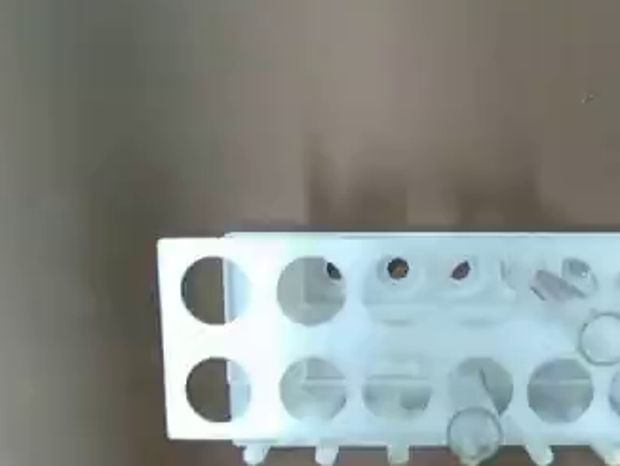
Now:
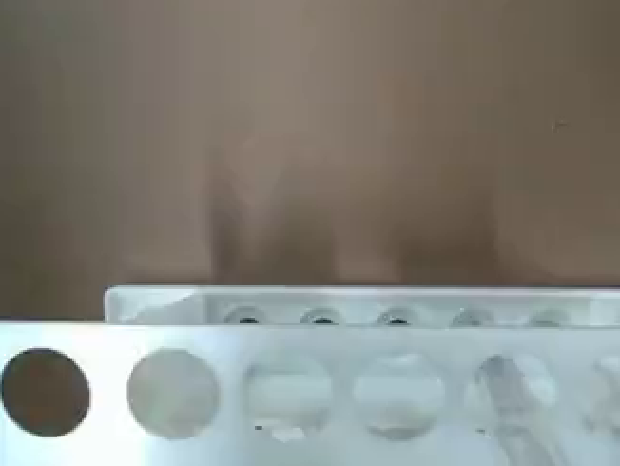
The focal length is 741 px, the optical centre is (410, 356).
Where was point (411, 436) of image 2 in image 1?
[489, 323]
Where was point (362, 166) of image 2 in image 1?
[429, 135]
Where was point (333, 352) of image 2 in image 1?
[432, 258]
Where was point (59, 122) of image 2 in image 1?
[186, 102]
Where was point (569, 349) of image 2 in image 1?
[607, 255]
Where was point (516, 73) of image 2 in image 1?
[553, 59]
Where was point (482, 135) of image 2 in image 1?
[526, 110]
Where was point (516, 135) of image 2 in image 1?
[554, 109]
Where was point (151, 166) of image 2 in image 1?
[259, 137]
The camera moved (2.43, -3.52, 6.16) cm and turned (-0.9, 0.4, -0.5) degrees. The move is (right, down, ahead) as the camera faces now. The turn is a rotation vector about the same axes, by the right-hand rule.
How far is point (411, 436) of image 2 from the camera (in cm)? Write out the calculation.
Same point in image 1: (489, 323)
Lens distortion: small
Corrected for the turn = (489, 323) rotated by (0.9, -0.4, 0.5) degrees = (484, 312)
Shift in y = 312 − 436 = -124 px
Pixels from centre = 312 − 356 = -44 px
Depth = (focal length × move down − pixels from centre × move ahead) / shift = (741 × (-3.52) − (-44) × 6.16) / (-124) = (-2608.32 − (-271.04)) / (-124) = -2337.28 / (-124) = 18.8 cm
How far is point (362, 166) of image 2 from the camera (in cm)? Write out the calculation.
Same point in image 1: (429, 135)
Lens distortion: small
Corrected for the turn = (429, 135) rotated by (0.9, -0.4, 0.5) degrees = (426, 122)
Shift in x = 426 − 362 = 64 px
Pixels from centre = 426 − 410 = 16 px
Depth = (focal length × move right − pixels from centre × move ahead) / shift = (741 × 2.43 − 16 × 6.16) / 64 = (1800.63 − 98.56) / 64 = 1702.07 / 64 = 26.6 cm
